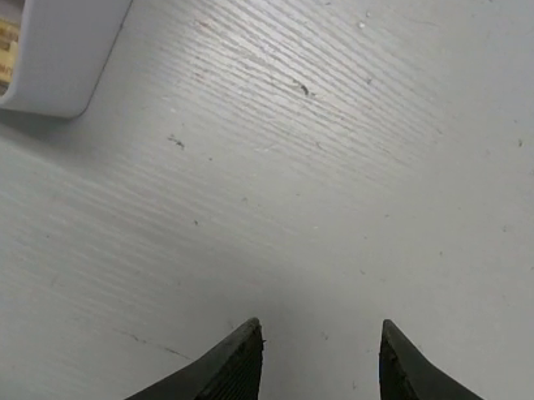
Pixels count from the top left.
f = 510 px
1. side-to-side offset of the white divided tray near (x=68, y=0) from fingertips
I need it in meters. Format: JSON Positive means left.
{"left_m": 0.079}
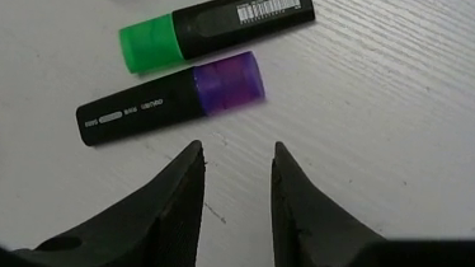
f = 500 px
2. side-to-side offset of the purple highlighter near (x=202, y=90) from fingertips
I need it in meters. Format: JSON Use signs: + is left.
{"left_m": 0.023}
